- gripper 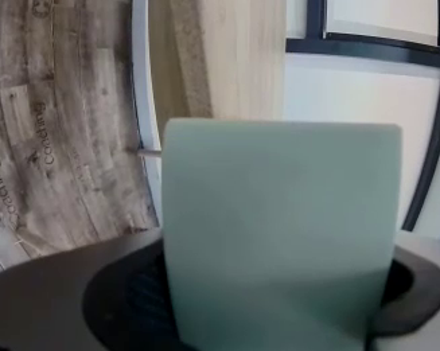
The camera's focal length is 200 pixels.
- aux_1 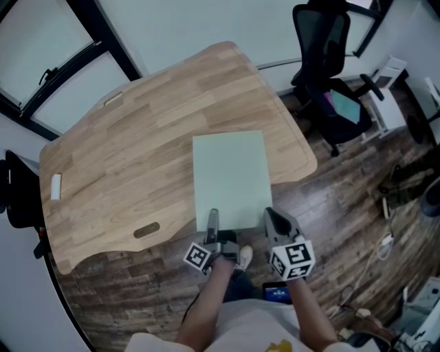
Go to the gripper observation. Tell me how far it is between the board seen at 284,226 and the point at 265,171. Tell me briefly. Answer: Around 2.1 cm.
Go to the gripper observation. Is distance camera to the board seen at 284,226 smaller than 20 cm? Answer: yes
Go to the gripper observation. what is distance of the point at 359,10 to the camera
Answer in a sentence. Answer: I'd say 62.2 cm.
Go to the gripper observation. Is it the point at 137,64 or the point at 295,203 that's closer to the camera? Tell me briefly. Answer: The point at 295,203.
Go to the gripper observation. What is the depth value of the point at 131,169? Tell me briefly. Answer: Somewhere near 100.4 cm.
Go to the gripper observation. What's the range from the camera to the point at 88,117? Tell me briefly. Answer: Roughly 71.8 cm.
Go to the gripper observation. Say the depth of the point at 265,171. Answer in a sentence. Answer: I'd estimate 6.8 cm.
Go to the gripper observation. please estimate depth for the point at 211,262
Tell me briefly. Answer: 8.1 cm from the camera.
